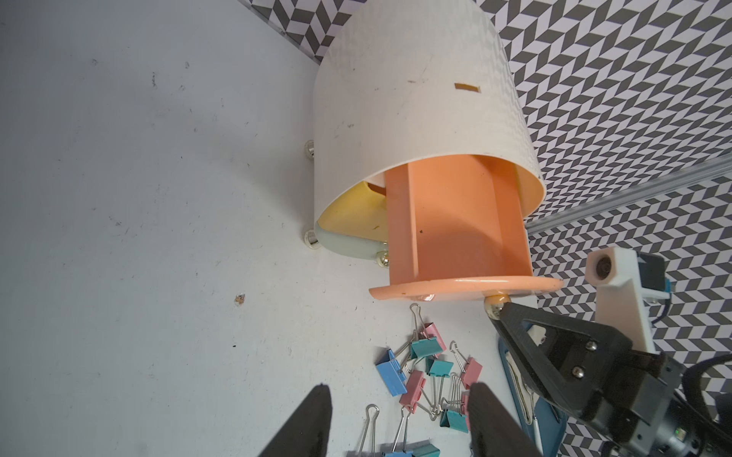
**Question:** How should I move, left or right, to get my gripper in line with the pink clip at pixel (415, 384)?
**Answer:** right

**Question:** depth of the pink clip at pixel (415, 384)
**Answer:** 38.8 cm

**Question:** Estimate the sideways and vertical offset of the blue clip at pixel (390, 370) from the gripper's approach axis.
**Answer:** 0.5 cm right; 22.1 cm down

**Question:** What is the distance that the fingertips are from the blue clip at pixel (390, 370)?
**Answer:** 28.6 cm

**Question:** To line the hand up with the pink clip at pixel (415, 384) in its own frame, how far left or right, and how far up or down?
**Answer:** 4.4 cm right; 26.6 cm down

